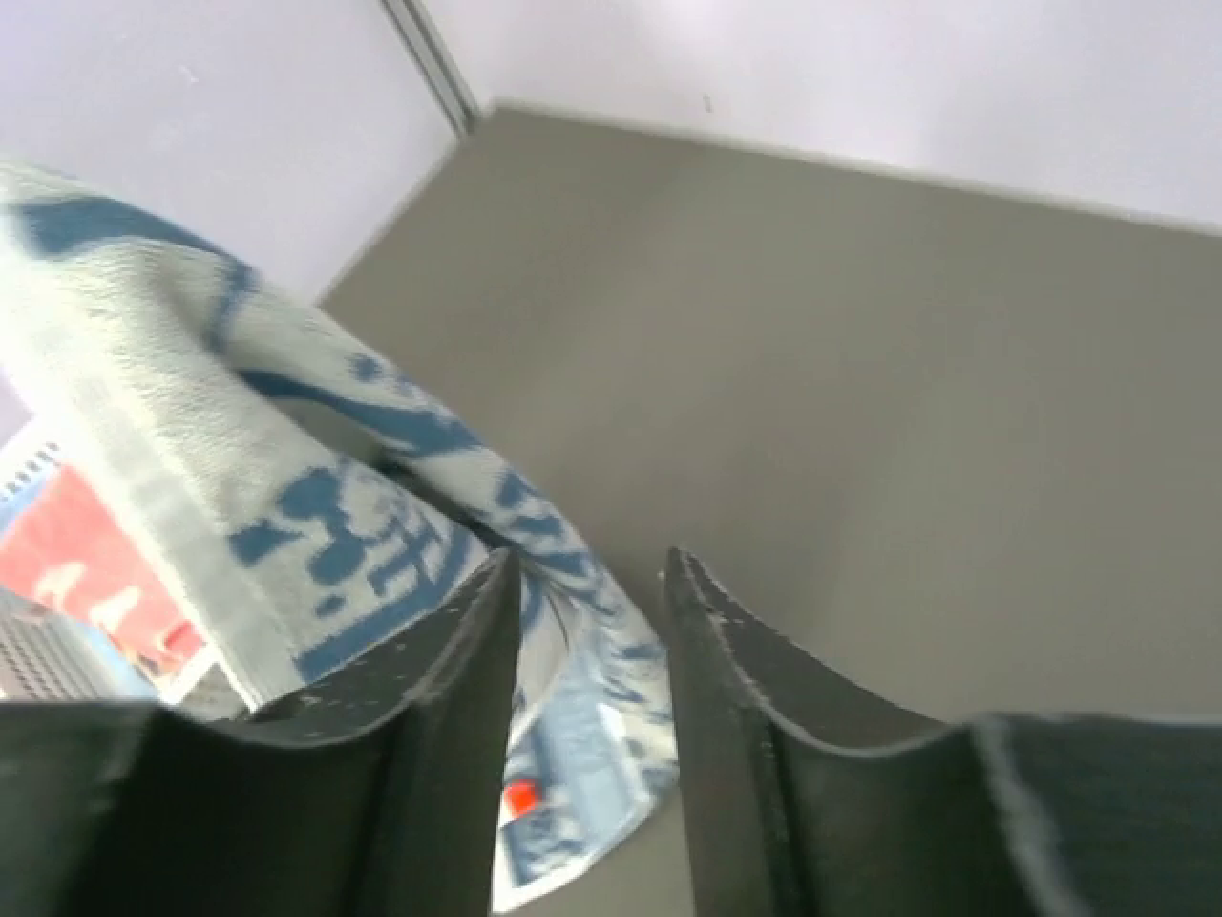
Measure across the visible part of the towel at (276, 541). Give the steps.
Real span: about 7.5 cm
Opposite edges: (199, 627), (417, 386)
Span in pixels = sqrt((417 - 199)^2 + (627 - 386)^2) = 325 px
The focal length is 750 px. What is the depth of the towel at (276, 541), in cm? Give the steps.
Distance from the camera = focal length * real span / span in pixels = 750 * 7.5 / 325 = 17.3 cm
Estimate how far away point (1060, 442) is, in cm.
44.7
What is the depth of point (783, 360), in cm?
53.9
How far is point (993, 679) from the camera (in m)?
0.40
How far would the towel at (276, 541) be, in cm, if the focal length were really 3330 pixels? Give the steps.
Distance from the camera = focal length * real span / span in pixels = 3330 * 7.5 / 325 = 76.8 cm
